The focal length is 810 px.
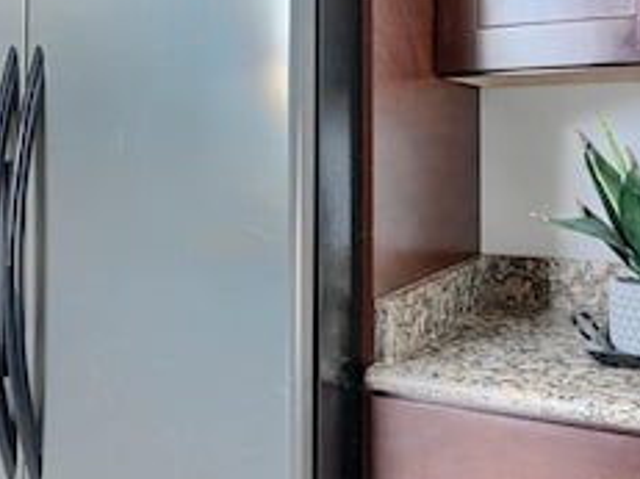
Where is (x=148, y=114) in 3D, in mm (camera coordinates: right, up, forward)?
(-264, 193, 1199)

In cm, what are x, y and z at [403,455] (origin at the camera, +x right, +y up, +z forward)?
(12, -32, 127)

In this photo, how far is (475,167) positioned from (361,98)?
594 mm

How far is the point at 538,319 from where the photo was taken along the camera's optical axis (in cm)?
171

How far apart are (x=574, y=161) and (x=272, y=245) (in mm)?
863

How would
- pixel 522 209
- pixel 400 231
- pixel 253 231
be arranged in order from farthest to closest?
pixel 522 209
pixel 400 231
pixel 253 231

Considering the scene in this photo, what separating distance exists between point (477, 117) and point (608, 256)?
0.39 meters

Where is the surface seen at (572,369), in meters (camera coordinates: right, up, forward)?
(0.39, -0.19, 1.32)

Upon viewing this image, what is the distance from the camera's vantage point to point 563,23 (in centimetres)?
139

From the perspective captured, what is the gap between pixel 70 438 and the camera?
1.33 m

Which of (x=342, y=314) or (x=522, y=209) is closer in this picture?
(x=342, y=314)

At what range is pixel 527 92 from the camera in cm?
176

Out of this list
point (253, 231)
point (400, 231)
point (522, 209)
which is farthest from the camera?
point (522, 209)

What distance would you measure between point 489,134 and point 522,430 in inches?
31.7

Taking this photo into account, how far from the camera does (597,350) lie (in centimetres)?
138

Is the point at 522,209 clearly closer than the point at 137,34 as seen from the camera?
No

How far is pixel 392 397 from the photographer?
128 cm

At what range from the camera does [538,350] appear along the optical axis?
4.75 ft

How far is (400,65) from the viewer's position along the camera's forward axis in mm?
1357

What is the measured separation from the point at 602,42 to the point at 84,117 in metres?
0.87

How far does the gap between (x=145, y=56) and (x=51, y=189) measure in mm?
278

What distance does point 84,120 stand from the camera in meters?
1.25

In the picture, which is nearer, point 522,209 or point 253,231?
point 253,231
